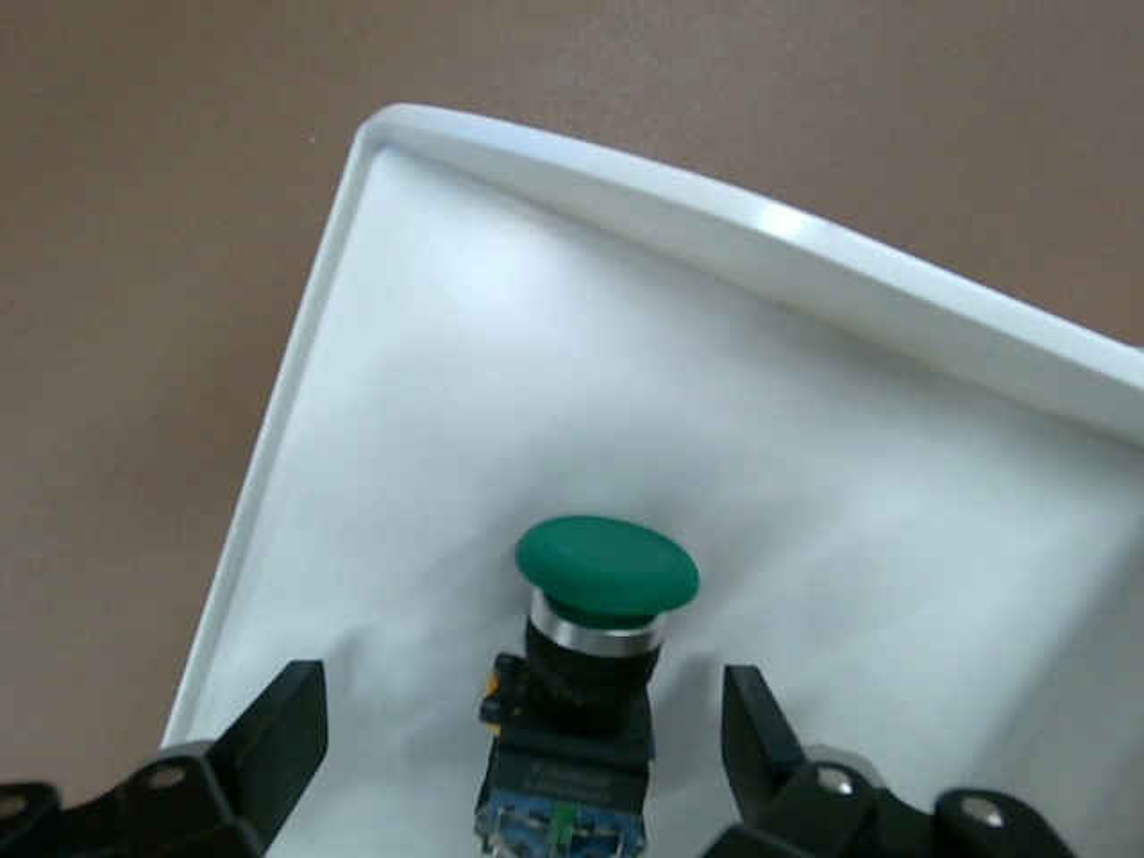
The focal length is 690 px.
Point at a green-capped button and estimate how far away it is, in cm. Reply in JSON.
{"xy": [605, 572], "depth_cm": 14.3}
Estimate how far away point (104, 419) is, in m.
0.24
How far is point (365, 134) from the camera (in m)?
0.14
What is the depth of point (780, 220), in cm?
10.0
